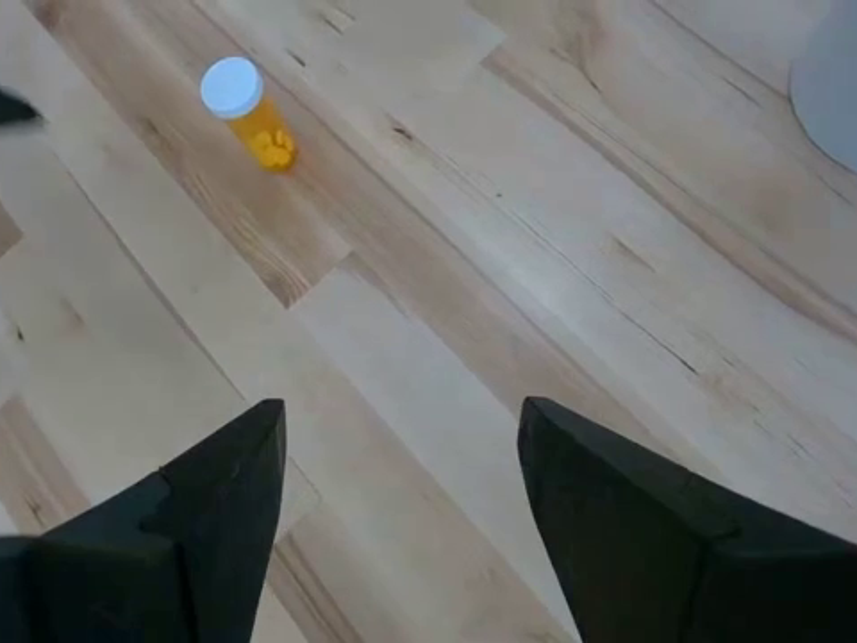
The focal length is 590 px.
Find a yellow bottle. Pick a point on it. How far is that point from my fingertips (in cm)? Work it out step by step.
Where the fingertips would meet: at (408, 424), depth ≈ 10.9 cm
Yellow bottle: at (234, 99), depth ≈ 25.8 cm
Ahead = object depth − fingertip depth = 25.8 − 10.9 = 14.9 cm
Right of the fingertips ≈ -6.2 cm
Down from the fingertips ≈ -11.7 cm
Straight-line distance = √(ahead² + right² + down²) = √(14.9² + (-6.2)² + (-11.7)²) = 19.9 cm
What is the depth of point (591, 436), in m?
0.088
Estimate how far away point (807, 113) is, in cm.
25.8
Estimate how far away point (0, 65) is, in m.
0.393
